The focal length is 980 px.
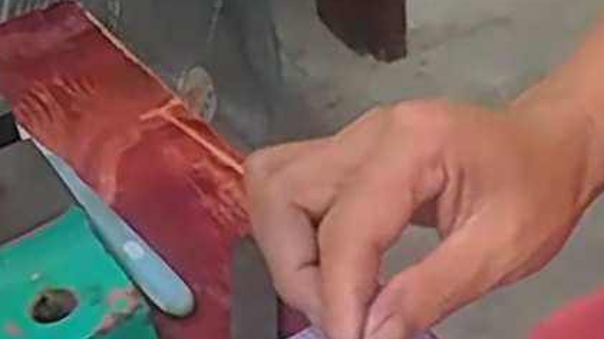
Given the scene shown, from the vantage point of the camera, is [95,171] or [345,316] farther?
[95,171]

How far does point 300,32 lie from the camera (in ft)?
6.396

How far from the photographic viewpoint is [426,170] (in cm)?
29.9

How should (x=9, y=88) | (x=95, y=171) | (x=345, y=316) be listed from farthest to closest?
1. (x=9, y=88)
2. (x=95, y=171)
3. (x=345, y=316)

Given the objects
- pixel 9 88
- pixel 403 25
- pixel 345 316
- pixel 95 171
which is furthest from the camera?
pixel 403 25

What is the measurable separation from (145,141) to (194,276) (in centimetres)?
10.1

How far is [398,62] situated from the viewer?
6.247 feet

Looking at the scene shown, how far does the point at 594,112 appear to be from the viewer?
1.138ft

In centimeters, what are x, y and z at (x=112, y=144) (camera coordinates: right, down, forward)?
(-9.1, -1.2, 47.6)

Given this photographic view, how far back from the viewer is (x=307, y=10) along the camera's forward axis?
6.502 ft

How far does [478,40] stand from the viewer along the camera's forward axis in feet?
6.523

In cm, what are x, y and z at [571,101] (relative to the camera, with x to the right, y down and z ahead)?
(9.7, -2.4, 35.0)

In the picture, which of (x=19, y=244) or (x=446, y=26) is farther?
(x=446, y=26)

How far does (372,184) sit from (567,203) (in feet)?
0.237

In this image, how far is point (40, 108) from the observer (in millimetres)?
500

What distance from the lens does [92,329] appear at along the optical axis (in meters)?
0.311

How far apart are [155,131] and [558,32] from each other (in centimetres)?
173.3

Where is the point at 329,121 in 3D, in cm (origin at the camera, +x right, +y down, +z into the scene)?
(5.1, -9.0, 184.3)

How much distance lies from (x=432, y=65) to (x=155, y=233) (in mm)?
1566

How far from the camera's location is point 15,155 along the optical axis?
36.1 cm

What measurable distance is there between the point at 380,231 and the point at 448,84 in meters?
1.736

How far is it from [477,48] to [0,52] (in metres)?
1.554

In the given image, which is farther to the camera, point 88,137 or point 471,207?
point 88,137
